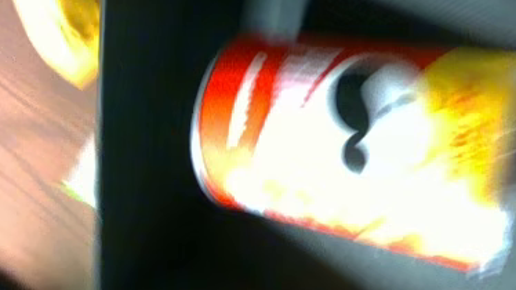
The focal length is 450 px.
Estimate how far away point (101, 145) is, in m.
0.162
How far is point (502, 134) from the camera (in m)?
0.111
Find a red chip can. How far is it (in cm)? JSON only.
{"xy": [358, 136], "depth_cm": 12.5}
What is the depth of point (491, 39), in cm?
15.9
